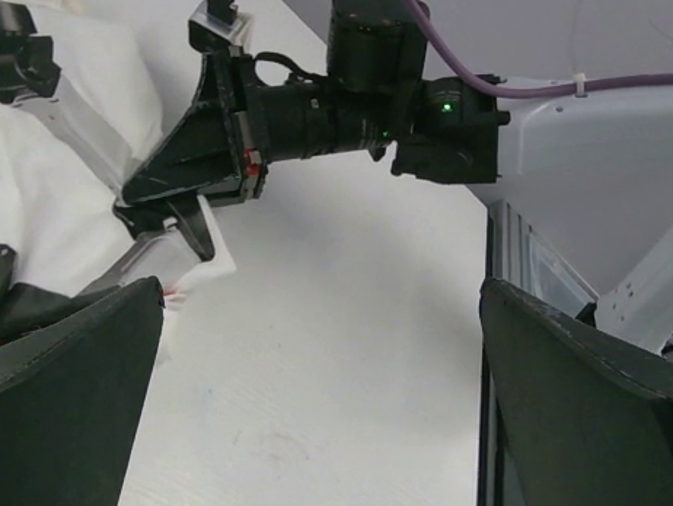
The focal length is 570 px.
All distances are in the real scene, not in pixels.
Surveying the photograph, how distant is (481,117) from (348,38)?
0.102 meters

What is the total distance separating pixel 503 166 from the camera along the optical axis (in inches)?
15.67

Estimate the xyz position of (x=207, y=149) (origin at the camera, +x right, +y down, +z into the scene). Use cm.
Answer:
(-8.9, -7.1, 39.0)

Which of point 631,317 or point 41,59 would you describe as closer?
point 41,59

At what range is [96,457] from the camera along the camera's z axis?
0.353 ft

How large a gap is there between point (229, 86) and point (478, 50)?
0.465 m

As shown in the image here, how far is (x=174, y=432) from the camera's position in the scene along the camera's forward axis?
0.372 metres

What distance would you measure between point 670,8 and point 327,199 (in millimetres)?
469

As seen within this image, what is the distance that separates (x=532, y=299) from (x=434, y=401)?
474 millimetres

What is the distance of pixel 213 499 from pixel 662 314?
0.424m

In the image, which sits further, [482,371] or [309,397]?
[482,371]

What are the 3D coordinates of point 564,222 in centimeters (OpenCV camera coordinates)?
(36.4, -4.9, 91.7)

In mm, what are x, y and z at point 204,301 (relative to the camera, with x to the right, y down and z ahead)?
(-99, 36, 431)

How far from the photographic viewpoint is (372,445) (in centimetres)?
49.2

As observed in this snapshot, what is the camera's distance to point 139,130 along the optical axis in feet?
1.312

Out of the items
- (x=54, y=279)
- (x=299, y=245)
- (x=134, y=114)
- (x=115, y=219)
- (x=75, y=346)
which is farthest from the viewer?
(x=299, y=245)

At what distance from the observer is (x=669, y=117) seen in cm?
37.8

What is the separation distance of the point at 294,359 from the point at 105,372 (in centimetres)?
36.5

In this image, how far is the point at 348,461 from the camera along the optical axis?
466mm

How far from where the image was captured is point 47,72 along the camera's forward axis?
36.8cm

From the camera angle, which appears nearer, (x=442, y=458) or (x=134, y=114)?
(x=134, y=114)

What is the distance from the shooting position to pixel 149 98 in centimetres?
41.6

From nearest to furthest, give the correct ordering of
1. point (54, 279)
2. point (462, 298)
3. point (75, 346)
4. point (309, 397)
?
point (75, 346), point (54, 279), point (309, 397), point (462, 298)
